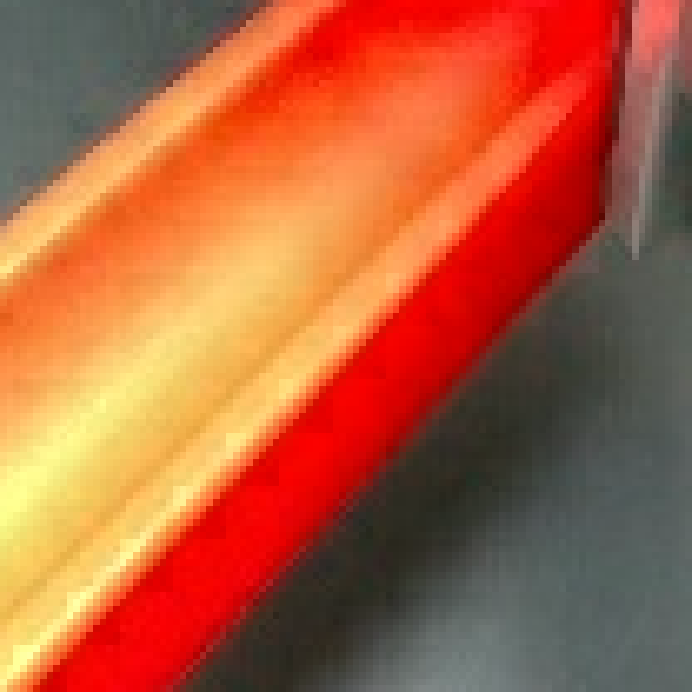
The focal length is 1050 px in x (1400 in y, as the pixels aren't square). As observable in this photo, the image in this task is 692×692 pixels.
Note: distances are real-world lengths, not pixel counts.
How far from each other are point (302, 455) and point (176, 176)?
0.089 feet

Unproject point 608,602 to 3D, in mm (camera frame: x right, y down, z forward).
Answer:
(43, 32, 169)

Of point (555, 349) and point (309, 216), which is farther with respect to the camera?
point (555, 349)

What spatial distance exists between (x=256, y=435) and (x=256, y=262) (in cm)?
1.6

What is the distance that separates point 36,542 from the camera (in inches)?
4.36

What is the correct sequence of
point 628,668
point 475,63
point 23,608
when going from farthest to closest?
1. point 628,668
2. point 475,63
3. point 23,608

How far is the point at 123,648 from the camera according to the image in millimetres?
111

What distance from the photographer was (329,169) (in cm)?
12.4

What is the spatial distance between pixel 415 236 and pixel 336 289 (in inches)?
0.40

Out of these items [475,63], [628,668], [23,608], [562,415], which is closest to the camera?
[23,608]

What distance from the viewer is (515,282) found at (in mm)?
130

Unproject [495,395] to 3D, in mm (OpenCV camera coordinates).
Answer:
(27, 7, 188)

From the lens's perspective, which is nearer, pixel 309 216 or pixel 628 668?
pixel 309 216

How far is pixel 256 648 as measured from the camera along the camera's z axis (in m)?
0.175

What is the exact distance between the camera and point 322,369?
0.114 meters

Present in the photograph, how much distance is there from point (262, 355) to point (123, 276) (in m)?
0.016

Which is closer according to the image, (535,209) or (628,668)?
(535,209)

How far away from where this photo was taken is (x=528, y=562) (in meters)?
0.174

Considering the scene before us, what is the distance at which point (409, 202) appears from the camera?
125 mm

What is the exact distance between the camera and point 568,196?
0.130 m

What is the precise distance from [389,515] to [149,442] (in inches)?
2.91

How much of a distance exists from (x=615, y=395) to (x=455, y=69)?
0.071m

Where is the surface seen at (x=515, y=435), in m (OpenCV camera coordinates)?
(0.030, 0.012, 0.184)
